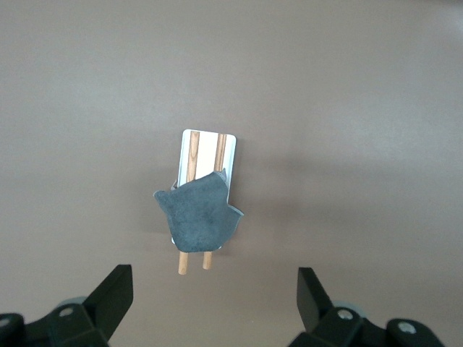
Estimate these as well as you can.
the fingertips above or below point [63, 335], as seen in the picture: Above.
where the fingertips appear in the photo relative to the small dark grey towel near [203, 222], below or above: Below.
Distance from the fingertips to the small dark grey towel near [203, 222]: 30 centimetres.
